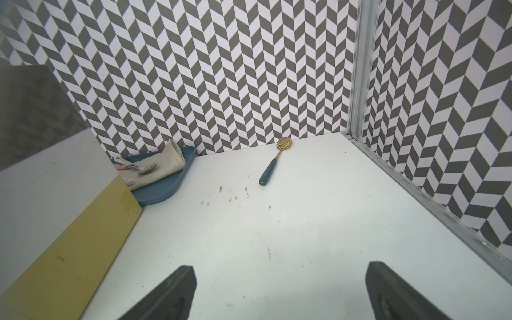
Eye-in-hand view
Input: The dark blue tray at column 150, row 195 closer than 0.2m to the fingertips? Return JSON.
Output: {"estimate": false}
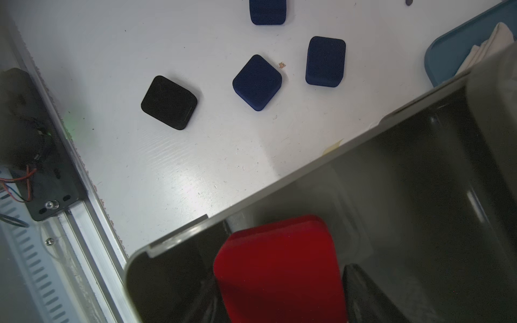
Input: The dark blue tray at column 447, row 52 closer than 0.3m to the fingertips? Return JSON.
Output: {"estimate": false}
